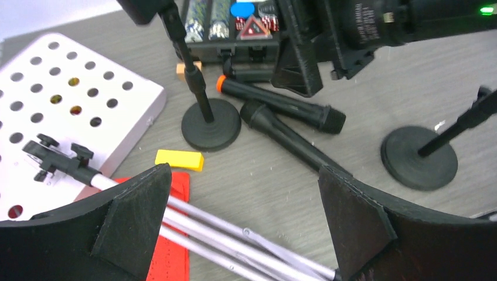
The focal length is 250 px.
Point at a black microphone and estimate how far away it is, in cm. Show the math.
Location: (320, 116)
Endpoints: (219, 77), (343, 125)
Apparent size = √((343 - 219)² + (125 - 77)²) = 133 px
Actual size ≈ 24.1 cm
Depth = focal length × actual size / apparent size = 250 × 24.1 / 133 = 45.3 cm
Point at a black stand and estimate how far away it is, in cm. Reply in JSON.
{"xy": [418, 153], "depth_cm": 40.6}
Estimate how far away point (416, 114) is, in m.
0.46
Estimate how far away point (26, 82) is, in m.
0.45
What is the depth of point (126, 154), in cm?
44.9
